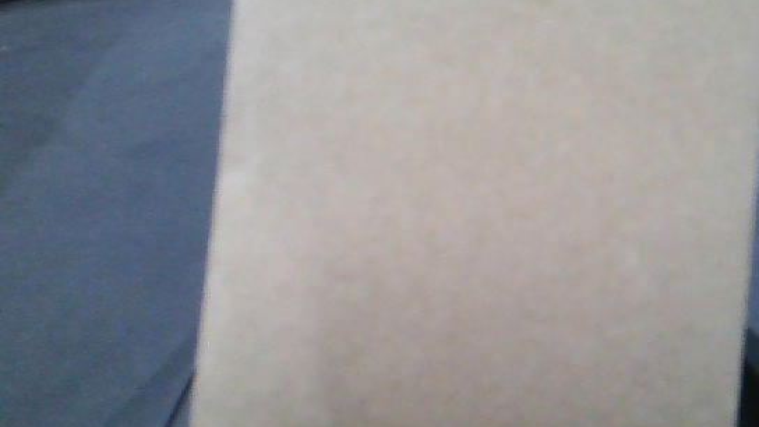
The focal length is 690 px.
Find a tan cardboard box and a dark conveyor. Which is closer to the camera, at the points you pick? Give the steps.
Tan cardboard box: pixel (489, 176), depth ≈ 7.3 cm
Dark conveyor: pixel (98, 187), depth ≈ 64.6 cm
Compare the depths: 7.3 < 64.6
Answer: tan cardboard box
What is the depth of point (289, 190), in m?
0.074
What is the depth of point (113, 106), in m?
0.766
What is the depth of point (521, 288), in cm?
7.3
